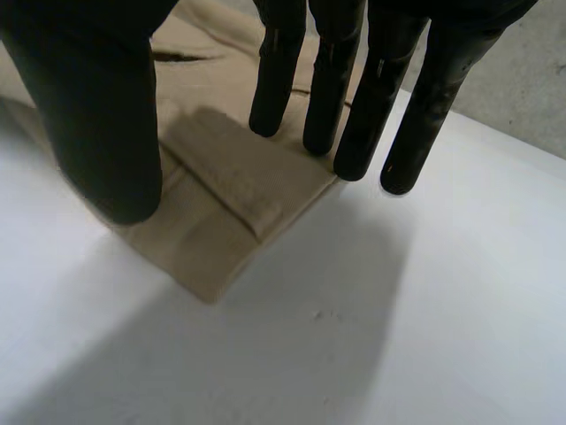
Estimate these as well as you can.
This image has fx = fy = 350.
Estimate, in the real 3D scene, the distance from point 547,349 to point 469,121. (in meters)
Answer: 0.448 m
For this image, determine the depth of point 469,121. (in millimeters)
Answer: 511 mm
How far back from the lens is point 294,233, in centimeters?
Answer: 15.3 cm
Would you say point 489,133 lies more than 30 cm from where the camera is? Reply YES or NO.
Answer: YES
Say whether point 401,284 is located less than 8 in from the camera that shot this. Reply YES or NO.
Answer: YES
